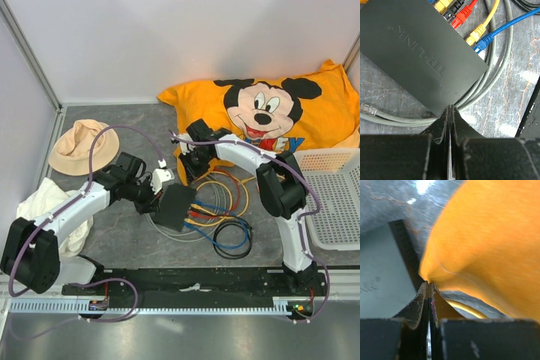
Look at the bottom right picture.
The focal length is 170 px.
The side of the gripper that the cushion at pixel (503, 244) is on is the right.
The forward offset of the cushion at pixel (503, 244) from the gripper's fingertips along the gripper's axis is 0.009 m.
